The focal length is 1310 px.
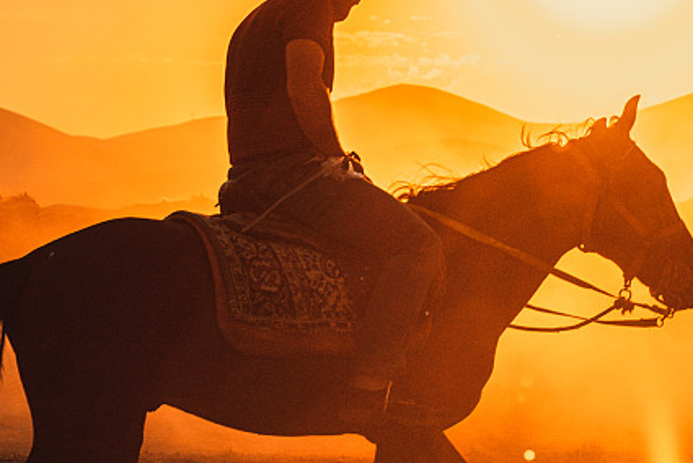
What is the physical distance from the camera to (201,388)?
6.02m

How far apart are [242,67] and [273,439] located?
1009cm

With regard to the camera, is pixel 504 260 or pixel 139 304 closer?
pixel 139 304

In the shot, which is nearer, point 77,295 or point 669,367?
point 77,295

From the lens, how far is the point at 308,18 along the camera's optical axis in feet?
20.4

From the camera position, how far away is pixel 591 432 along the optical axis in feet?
49.8

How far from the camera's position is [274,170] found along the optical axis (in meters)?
6.24

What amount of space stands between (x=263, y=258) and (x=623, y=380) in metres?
16.0

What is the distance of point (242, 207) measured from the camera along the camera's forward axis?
250 inches

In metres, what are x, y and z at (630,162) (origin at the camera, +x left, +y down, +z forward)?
(-1.50, -0.37, 6.88)

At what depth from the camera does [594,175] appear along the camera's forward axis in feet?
22.6

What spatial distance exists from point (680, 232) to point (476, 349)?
52.5 inches

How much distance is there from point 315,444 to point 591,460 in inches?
137

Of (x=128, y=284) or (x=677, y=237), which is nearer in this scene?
(x=128, y=284)

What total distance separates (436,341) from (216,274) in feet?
4.17

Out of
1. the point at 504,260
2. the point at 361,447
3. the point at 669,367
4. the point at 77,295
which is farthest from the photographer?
the point at 669,367

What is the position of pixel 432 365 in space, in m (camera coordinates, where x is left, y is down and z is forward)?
(-0.42, 0.66, 6.45)

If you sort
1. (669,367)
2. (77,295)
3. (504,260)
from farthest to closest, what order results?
(669,367)
(504,260)
(77,295)

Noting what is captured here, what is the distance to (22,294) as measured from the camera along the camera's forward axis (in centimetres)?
585

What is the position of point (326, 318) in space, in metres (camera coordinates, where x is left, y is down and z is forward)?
(0.09, 0.40, 6.10)

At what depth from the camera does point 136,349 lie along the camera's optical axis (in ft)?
18.8

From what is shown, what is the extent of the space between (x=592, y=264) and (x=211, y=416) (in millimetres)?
27923

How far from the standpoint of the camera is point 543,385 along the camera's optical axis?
67.0 ft
